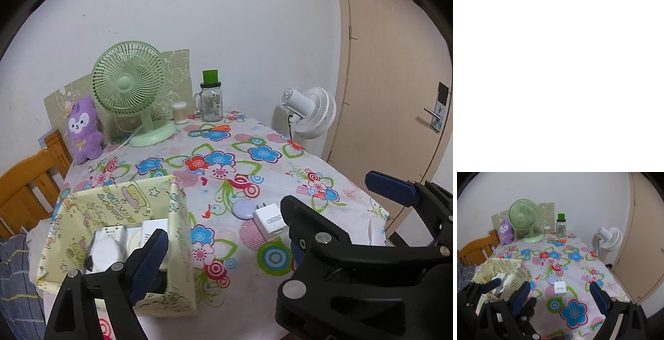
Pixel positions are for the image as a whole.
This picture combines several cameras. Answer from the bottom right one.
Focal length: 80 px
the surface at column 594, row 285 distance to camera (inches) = 4
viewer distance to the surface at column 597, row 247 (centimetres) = 95
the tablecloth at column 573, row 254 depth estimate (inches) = 17
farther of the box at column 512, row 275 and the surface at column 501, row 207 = surface at column 501, row 207
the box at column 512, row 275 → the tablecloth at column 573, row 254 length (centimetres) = 32
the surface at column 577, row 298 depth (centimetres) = 24
